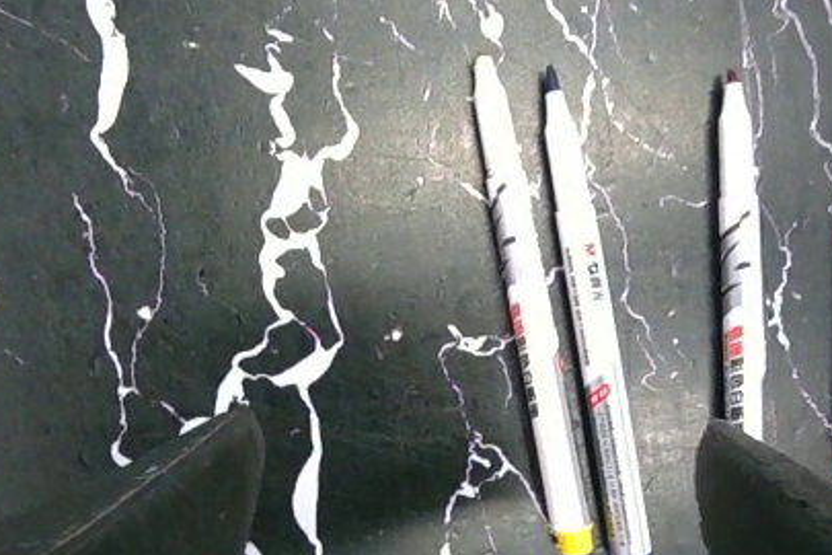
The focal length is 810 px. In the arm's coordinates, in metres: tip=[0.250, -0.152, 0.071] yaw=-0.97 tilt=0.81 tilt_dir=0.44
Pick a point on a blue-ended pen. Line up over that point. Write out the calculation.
Blue-ended pen: pixel (590, 346)
Spot straight below the gripper: (437, 388)
Gap right in the picture ~ 0.038 m
Gap up in the picture ~ 0.011 m
Picture right, in the arm's axes = (cos(yaw), sin(yaw)) = (cos(-0.97), sin(-0.97)) = (0.565, -0.825)
Picture up, in the arm's axes = (-sin(yaw), cos(yaw)) = (0.825, 0.565)
Move = gap right * picture right + gap up * picture up = 0.038 * (0.565, -0.825) + 0.011 * (0.825, 0.565) = (0.031, -0.025) m
New position = tip + move = (0.250, -0.152) + (0.031, -0.025) = (0.281, -0.177) m
Length of the move = sqrt(0.031**2 + (-0.025)**2) = 0.040 m
Lined up before the move (within 0.02 m)? 0.040 >= 0.02, so no
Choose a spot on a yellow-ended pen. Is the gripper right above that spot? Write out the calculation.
Yellow-ended pen: pixel (524, 307)
Spot straight below the gripper: (437, 388)
Gap right in the picture ~ 0.021 m
Gap up in the picture ~ 0.021 m
Picture right, in the arm's axes = (cos(yaw), sin(yaw)) = (cos(-0.97), sin(-0.97)) = (0.565, -0.825)
Picture up, in the arm's axes = (-sin(yaw), cos(yaw)) = (0.825, 0.565)
Move = gap right * picture right + gap up * picture up = 0.021 * (0.565, -0.825) + 0.021 * (0.825, 0.565) = (0.029, -0.005) m
New position = tip + move = (0.250, -0.152) + (0.029, -0.005) = (0.279, -0.157) m
Length of the move = sqrt(0.029**2 + (-0.005)**2) = 0.029 m
Lined up (within 0.02 m)? 0.029 >= 0.02, so no
